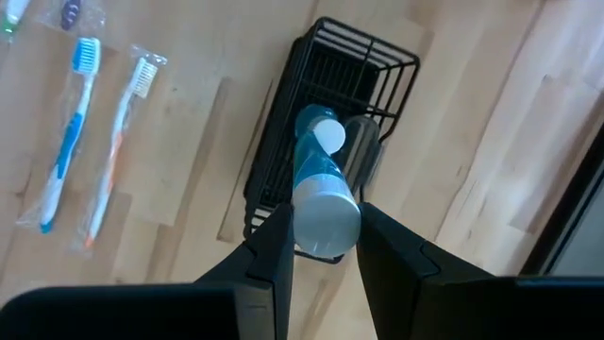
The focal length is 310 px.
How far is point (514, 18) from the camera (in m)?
0.301
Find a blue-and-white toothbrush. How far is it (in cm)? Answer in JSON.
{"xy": [87, 56], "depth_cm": 25.2}
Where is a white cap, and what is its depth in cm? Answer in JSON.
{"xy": [327, 128], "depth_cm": 19.3}
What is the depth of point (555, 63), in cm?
31.8
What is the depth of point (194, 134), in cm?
28.8
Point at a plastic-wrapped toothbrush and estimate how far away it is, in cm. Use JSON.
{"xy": [145, 71], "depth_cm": 26.7}
